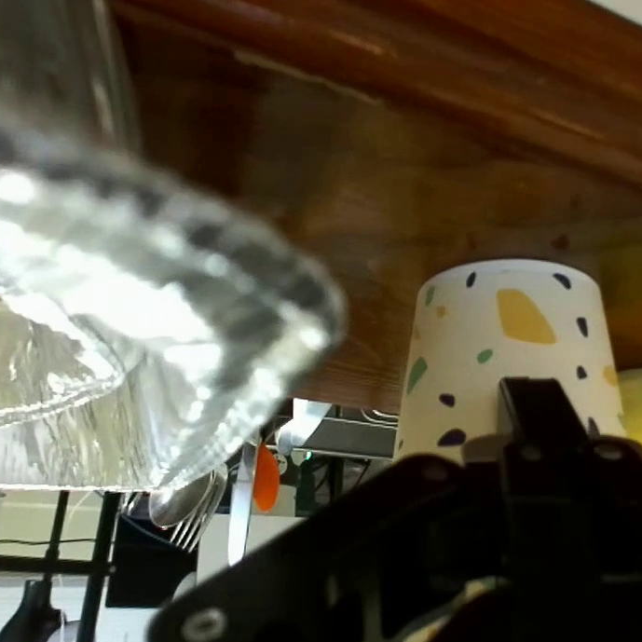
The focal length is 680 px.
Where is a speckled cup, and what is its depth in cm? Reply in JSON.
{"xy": [507, 313], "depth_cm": 19.0}
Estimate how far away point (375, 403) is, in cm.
36.8
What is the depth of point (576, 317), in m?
0.196
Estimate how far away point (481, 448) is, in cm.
16.0
